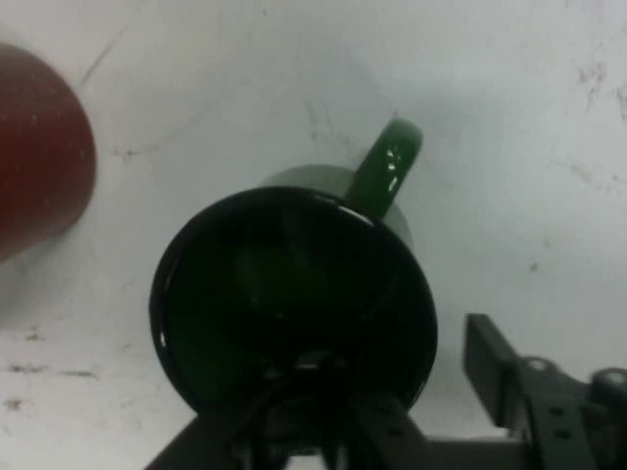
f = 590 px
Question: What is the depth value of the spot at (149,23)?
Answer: approx. 24.3 centimetres

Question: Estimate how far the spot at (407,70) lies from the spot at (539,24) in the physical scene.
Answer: approx. 5.0 centimetres

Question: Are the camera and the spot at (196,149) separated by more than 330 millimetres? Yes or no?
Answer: no

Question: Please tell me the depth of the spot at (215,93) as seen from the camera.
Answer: approx. 24.8 centimetres

